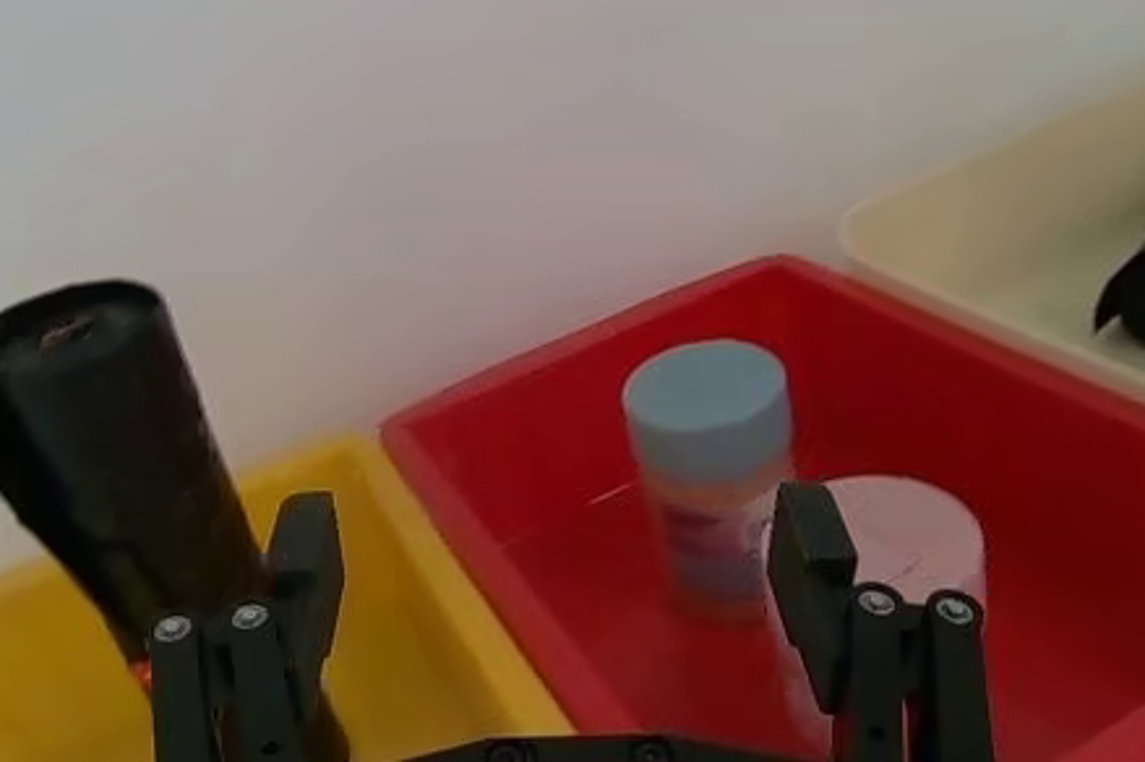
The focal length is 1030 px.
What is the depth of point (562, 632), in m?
0.257
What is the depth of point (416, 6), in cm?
34.7
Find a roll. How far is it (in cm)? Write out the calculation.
Position in the image: (110, 450)
Opposite edges: (26, 527), (204, 408)
Size in pixels = √((204 − 26)² + (527 − 408)²) = 214 px
True size ≈ 5.0 cm
Distance = focal length × true size ÷ size in pixels = 1030 × 5.0 ÷ 214 = 24.1 cm
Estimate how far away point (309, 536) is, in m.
0.163
